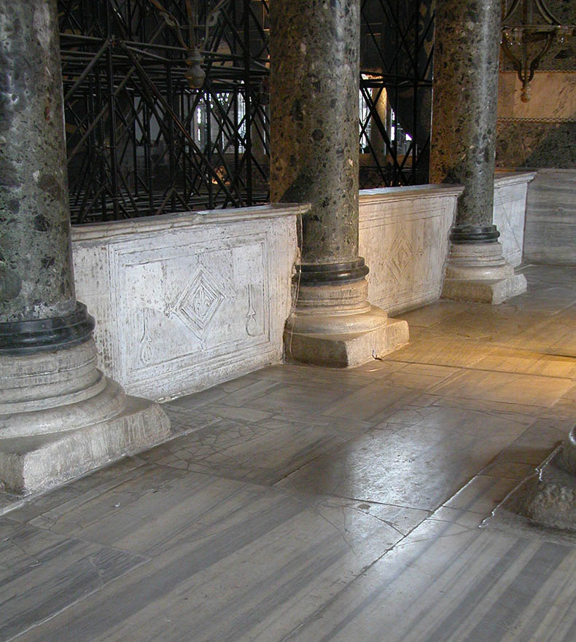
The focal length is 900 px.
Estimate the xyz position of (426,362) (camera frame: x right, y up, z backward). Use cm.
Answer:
(82, -25, -536)

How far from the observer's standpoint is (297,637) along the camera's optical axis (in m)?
2.32

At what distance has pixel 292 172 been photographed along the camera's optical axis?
541cm

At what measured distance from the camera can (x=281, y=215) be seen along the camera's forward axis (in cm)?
524

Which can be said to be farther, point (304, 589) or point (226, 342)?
point (226, 342)

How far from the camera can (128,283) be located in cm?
428

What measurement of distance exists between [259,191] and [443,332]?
1129 centimetres

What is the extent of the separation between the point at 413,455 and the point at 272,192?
7.84ft

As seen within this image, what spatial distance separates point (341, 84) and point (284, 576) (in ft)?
11.1

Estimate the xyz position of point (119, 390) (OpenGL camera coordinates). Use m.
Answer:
(-0.72, -0.29, -3.83)

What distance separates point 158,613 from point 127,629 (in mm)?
111

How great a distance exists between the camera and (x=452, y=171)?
24.8 ft

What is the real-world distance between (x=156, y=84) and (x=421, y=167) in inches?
189

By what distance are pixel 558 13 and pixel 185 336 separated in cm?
681

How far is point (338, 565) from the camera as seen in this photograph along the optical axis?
274cm

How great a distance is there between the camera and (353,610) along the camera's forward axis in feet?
8.06

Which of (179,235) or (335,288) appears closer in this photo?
(179,235)

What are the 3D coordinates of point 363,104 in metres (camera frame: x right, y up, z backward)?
(1.69, 4.84, -20.11)

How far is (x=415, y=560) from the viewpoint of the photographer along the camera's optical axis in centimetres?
276

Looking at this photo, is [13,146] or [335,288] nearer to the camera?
[13,146]

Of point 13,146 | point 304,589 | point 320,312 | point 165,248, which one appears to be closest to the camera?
point 304,589

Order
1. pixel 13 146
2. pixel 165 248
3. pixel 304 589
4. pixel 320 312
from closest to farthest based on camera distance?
pixel 304 589 → pixel 13 146 → pixel 165 248 → pixel 320 312

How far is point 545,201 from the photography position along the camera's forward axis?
31.6ft
